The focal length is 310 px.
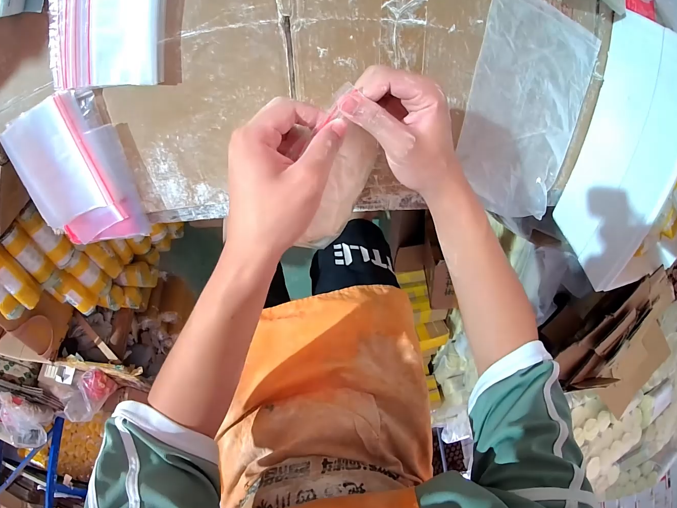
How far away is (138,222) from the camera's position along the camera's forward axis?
39.3 centimetres

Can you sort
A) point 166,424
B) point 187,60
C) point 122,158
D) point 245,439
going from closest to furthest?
point 166,424, point 187,60, point 122,158, point 245,439

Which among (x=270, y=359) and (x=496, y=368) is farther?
(x=270, y=359)

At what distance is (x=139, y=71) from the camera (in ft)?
0.816

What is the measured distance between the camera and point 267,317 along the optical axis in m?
0.484

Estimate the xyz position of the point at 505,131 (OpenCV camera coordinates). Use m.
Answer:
(0.248, -0.171, 0.381)

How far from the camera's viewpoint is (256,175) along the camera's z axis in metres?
0.192

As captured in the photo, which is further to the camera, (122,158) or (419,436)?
(419,436)

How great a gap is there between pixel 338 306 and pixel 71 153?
45.2cm

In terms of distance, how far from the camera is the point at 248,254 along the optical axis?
20.1cm

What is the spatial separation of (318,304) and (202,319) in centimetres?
27.9

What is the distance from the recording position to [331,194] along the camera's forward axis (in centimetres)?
25.8

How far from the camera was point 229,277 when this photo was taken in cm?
20.7

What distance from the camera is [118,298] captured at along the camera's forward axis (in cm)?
91.9

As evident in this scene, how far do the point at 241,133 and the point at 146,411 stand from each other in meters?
0.259

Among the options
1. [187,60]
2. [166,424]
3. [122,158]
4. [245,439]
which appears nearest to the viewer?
[166,424]

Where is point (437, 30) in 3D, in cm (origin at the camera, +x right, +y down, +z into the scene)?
(12.6, -25.2, 28.2)

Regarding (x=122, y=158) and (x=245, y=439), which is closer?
(x=122, y=158)

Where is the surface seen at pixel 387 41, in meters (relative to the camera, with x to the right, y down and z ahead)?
(0.065, -0.235, 0.290)

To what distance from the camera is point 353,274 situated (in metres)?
0.543

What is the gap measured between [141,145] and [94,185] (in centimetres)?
9.1

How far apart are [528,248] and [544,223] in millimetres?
127

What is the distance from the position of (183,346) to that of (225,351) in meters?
0.038
